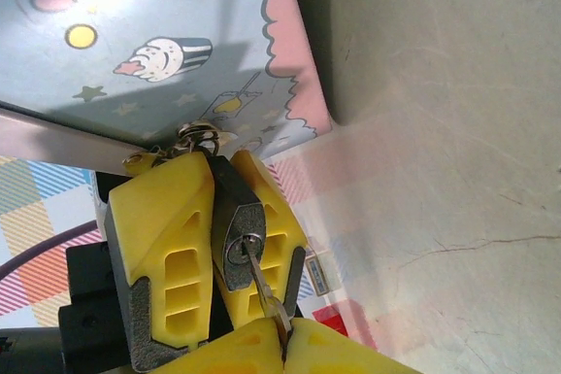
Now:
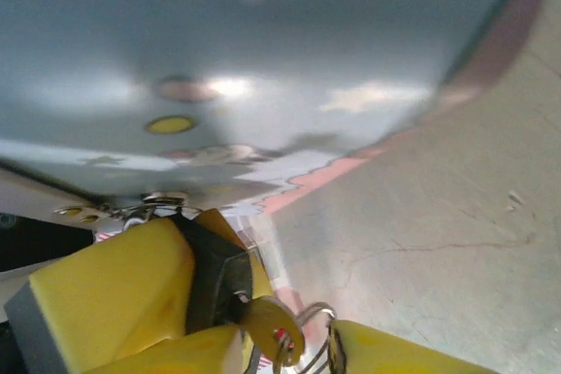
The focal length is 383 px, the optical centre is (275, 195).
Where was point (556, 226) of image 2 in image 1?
out of view
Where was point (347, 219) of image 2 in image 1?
[389, 219]
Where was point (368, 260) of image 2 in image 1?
[413, 265]
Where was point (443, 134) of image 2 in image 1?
[473, 102]
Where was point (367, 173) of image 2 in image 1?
[401, 163]
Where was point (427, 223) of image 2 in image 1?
[468, 216]
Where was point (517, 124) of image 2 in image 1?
[559, 70]
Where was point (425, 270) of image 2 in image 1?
[471, 274]
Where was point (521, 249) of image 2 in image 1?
out of view
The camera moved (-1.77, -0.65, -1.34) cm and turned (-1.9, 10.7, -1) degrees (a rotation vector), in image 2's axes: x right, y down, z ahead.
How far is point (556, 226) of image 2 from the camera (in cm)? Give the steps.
Match in image 1: out of view, so can't triangulate
Depth by eye ≈ 8.1 cm
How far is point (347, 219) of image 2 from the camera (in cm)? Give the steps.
Match in image 1: (389, 219)
Lens distortion: small
With the camera's turn undone = (389, 219) rotated by (1.9, -10.7, 1) degrees = (314, 207)
Shift in x = 314 - 347 = -33 px
Pixels from centre = 314 - 275 = 39 px
Depth = (focal length × move right - pixels from centre × move ahead) / shift = (383 × (-1.77) - 39 × (-1.34)) / (-33) = (-677.91 - (-52.26)) / (-33) = -625.65 / (-33) = 19.0 cm
